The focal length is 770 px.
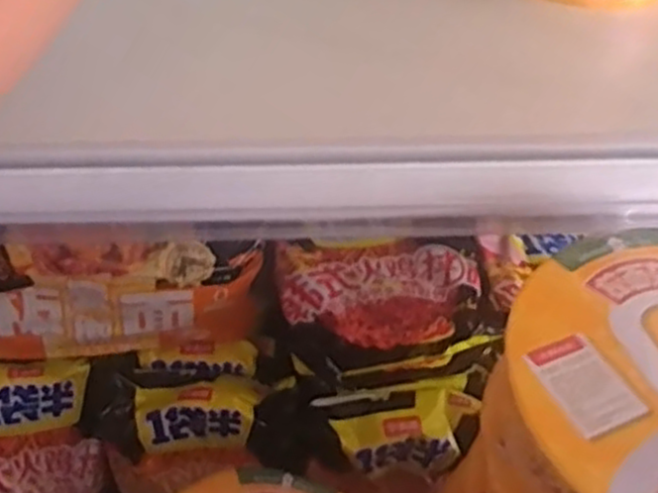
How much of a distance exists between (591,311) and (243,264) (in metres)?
0.274

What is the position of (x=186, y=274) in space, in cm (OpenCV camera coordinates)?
(-10.0, 2.0, 53.4)

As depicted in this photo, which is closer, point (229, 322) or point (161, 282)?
point (161, 282)

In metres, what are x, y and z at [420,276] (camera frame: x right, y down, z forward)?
(0.066, 0.022, 0.578)

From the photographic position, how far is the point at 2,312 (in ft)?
1.782

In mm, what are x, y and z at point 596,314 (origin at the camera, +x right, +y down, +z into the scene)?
(115, 30, 350)

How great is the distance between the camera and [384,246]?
60.3 cm

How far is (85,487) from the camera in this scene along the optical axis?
0.610 metres

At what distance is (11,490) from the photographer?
0.590 m

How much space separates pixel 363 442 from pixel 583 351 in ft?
0.879

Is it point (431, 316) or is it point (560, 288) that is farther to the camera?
point (431, 316)

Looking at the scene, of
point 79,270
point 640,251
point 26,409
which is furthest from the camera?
point 26,409

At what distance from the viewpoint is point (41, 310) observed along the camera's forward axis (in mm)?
549

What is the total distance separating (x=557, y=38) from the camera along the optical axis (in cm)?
60.2

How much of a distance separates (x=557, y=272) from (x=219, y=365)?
32.1cm

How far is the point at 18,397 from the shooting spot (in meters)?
0.579

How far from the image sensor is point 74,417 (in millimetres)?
597

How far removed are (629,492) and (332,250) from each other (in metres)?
0.329

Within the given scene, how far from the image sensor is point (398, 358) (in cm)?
55.6

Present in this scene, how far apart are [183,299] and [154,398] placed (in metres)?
0.094

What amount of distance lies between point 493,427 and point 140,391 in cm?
31.1

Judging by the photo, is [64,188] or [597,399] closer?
[597,399]

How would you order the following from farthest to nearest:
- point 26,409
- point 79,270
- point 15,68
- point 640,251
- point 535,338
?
1. point 26,409
2. point 79,270
3. point 640,251
4. point 535,338
5. point 15,68
